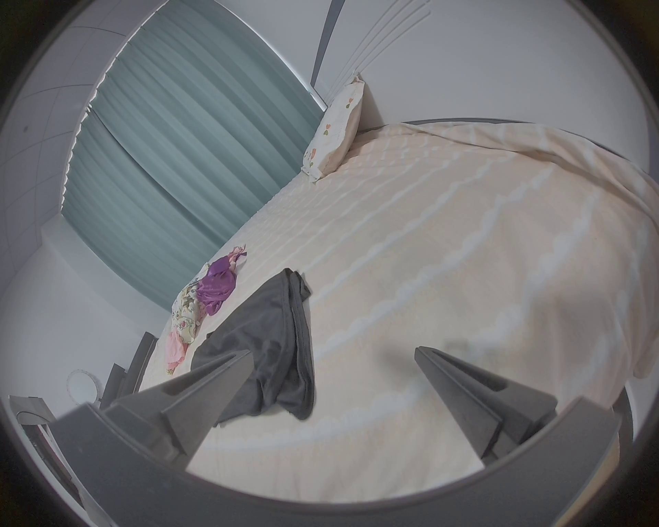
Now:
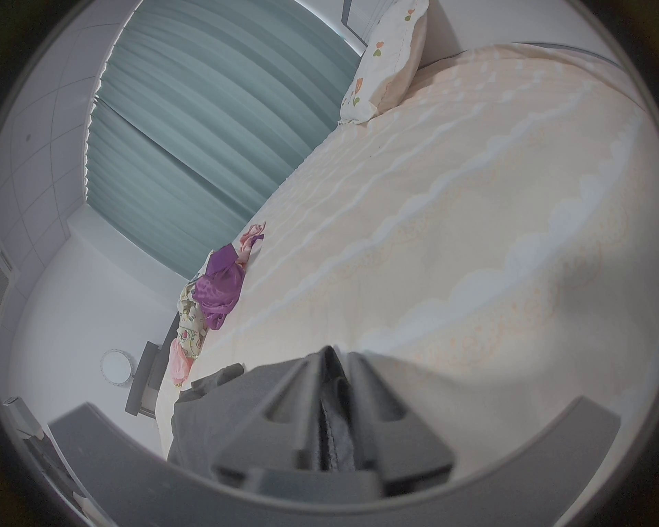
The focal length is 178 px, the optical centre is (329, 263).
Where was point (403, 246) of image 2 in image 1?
[313, 244]
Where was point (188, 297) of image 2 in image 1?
[189, 295]
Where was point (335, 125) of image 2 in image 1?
[298, 171]
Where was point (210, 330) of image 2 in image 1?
[207, 317]
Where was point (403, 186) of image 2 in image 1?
[319, 224]
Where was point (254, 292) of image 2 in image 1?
[247, 281]
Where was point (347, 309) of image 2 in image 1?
[295, 266]
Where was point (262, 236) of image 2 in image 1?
[244, 253]
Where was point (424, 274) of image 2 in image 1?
[317, 250]
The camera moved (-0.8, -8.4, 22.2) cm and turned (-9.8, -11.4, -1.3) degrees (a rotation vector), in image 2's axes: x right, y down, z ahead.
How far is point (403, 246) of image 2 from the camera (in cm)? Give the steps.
In image 1: (313, 244)
Lens distortion: small
Without the rotation = (313, 244) rotated by (9.8, 11.4, 1.3) degrees = (349, 212)
Shift in x = 349 - 403 = -54 px
Pixels from centre = 349 - 329 = 20 px
Depth = (focal length * move right - pixels from centre * move ahead) / shift = (178 * (-0.8) - 20 * 22.2) / (-54) = (-142.4 - 444) / (-54) = -586.4 / (-54) = 10.9 cm
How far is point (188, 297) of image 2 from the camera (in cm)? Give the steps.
In image 1: (189, 295)
Lens distortion: too large to triangulate
Estimated depth ≈ 37.7 cm
